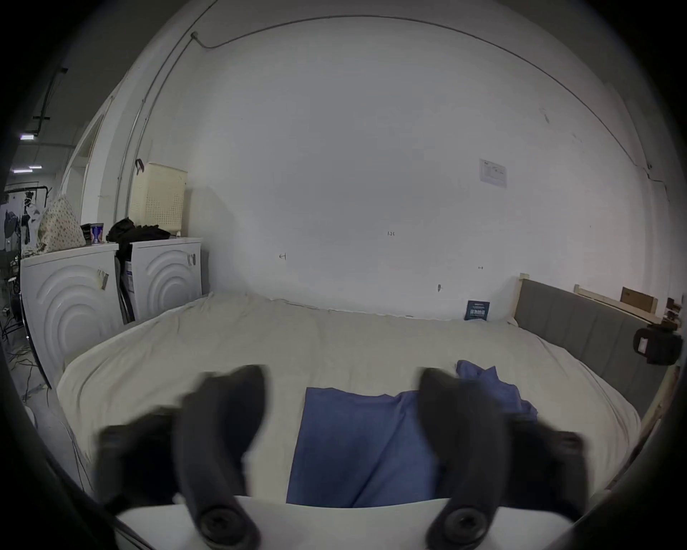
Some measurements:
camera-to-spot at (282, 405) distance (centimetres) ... 40.3
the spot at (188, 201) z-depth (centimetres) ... 125.6
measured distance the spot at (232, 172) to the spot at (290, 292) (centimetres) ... 94.6
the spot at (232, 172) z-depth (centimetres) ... 118.1
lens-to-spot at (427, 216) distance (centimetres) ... 110.2
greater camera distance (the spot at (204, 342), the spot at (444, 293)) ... spot at (444, 293)
